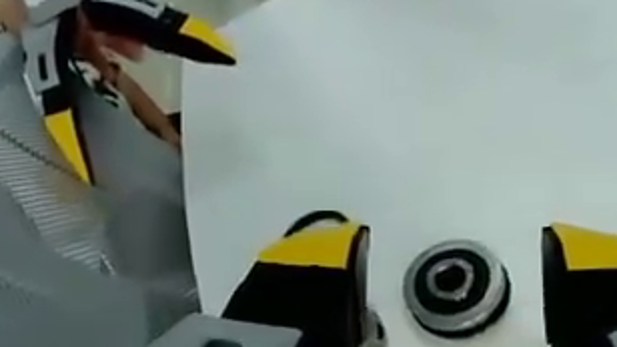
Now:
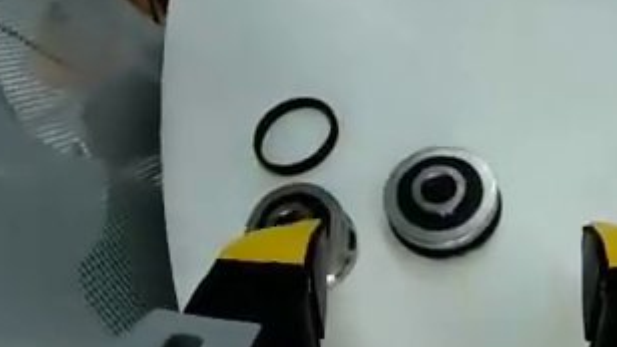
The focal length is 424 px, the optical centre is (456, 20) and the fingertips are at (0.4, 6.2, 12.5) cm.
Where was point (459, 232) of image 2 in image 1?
[473, 313]
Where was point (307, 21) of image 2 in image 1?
[315, 135]
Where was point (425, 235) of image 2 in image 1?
[443, 320]
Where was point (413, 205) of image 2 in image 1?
[429, 295]
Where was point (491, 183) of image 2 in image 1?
[497, 265]
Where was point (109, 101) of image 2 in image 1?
[133, 221]
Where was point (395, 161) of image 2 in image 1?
[409, 259]
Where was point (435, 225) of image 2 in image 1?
[451, 309]
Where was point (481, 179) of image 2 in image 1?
[487, 264]
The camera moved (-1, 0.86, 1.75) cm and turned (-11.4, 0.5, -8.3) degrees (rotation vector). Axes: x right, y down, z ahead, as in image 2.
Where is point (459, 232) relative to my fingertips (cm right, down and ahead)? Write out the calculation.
In image 1: (473, 313)
Lens distortion: too large to triangulate
Depth by eye ≈ 13.0 cm
Right of the camera ≈ 0.1 cm
Down from the camera ≈ 7.1 cm
Offset = (right, down, depth) − fingertips = (0.1, 7.1, 13.0) − (0.4, 6.2, 12.5) = (-0.3, 0.9, 0.5) cm
Between the fingers? yes
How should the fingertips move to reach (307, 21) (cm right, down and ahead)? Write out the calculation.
In image 1: (315, 135)
Lens distortion: small
With the camera's turn undone = (315, 135) rotated by (11.4, -0.5, 8.3) degrees = (306, 27)
Disparity in y = 27 − 21 = 6 px, too small to triangulate
Depth by eye ≈ 26.7 cm
Right of the camera ≈ -9.8 cm
Down from the camera ≈ 0.0 cm
Offset = (right, down, depth) − fingertips = (-9.8, 0.0, 26.7) − (0.4, 6.2, 12.5) = (-10.2, -6.2, 14.2) cm
Between the fingers? no
